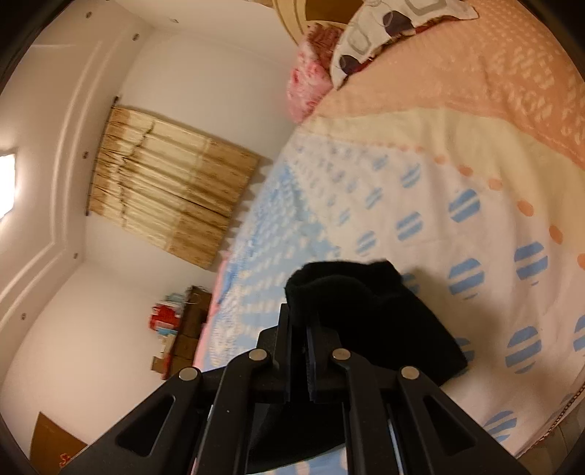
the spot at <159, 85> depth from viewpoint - 156.1 cm.
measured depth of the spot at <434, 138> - 18.7 cm.
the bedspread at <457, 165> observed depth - 15.3 cm.
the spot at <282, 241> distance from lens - 53.5 cm.
